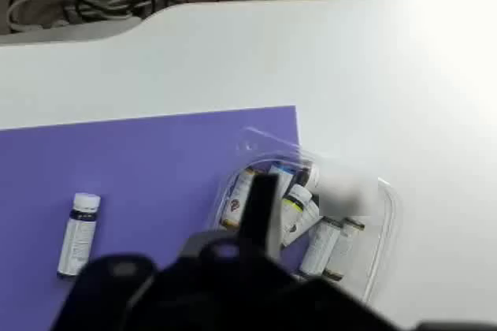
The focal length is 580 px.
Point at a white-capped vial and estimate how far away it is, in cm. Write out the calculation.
Pixel: (80, 228)
Edge pixels: (70, 277), (88, 194)
Apparent size = √((88 - 70)² + (277 - 194)²) = 85 px
Real size ≈ 7.7 cm
Depth = focal length · real size / apparent size = 580 · 7.7 / 85 = 52.5 cm
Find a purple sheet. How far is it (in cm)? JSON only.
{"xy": [154, 161], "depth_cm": 56.3}
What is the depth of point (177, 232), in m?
0.574
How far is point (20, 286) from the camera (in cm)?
53.7
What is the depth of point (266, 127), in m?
0.592
